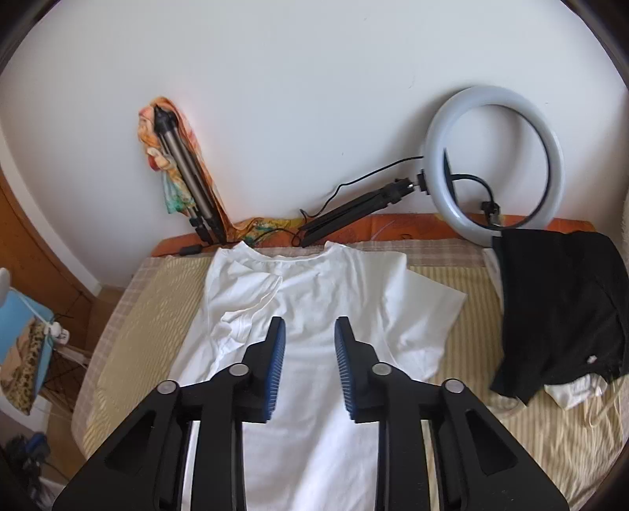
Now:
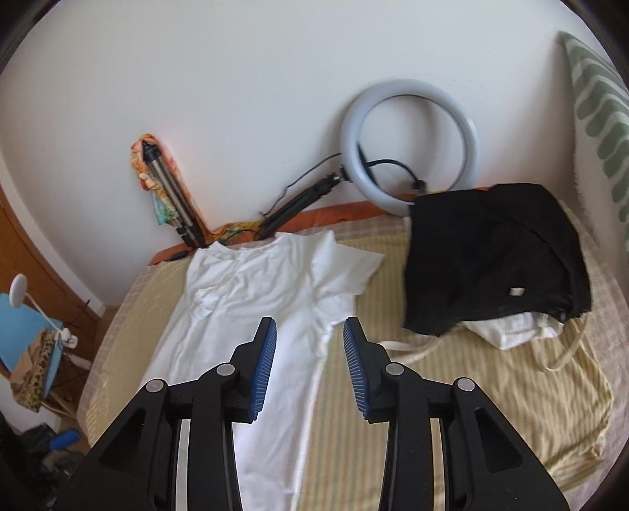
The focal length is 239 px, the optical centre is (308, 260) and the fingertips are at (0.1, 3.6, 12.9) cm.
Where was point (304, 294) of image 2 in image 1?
[377, 341]
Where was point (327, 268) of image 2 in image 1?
[401, 305]
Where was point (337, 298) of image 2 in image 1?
[422, 353]
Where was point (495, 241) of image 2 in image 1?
[582, 303]
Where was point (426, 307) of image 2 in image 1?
[518, 370]
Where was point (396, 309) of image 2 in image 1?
[481, 364]
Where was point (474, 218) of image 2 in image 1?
[563, 270]
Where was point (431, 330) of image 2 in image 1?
[518, 394]
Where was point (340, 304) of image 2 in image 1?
[424, 358]
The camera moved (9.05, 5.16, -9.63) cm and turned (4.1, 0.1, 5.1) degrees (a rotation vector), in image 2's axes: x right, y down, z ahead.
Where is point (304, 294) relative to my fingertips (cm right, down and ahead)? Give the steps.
Match in image 1: (377, 341)
Lens distortion: small
With the camera's turn undone = (377, 341) rotated by (-4.1, -0.1, -5.1) degrees = (386, 354)
Parallax in x = 386 - 304 = 82 px
Pixels from centre = 386 - 308 = 78 px
Depth = (focal length * move right - pixels from centre * move ahead) / parallax = (239 * 9.05 - 78 * (-9.63)) / 82 = (2162.95 - (-751.14)) / 82 = 2914.09 / 82 = 35.5 cm
Right of the camera: about -0.5 cm
Down from the camera: about 5.2 cm
From the fingertips = (right, down, depth) - fingertips = (-0.5, 5.2, 35.5) - (0.1, 3.6, 12.9) = (-0.6, 1.6, 22.6) cm
Is that point where the fingertips would close? no
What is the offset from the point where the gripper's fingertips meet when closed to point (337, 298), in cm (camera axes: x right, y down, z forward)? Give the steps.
Match in image 1: (422, 353)
Lens distortion: too large to triangulate
Estimated depth: about 32.1 cm
Right of the camera: about 4.0 cm
Down from the camera: about 5.3 cm
From the fingertips = (right, down, depth) - fingertips = (4.0, 5.3, 32.1) - (0.1, 3.6, 12.9) = (3.9, 1.7, 19.2) cm
Is that point where the fingertips would close? no
